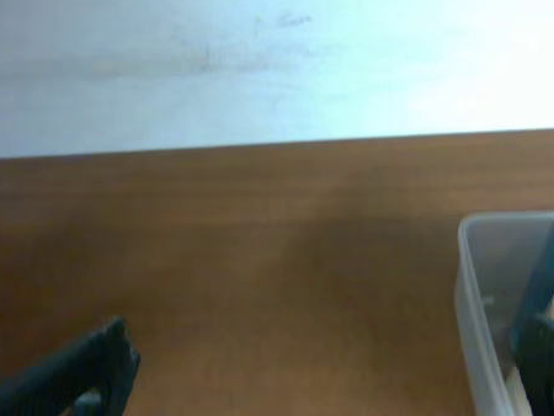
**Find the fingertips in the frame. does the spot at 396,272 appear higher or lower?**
higher

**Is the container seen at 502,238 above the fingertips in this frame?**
yes

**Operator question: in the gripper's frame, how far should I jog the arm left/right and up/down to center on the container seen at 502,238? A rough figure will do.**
right: 15 cm; down: 11 cm

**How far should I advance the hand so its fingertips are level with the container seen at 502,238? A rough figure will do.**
roughly 21 cm

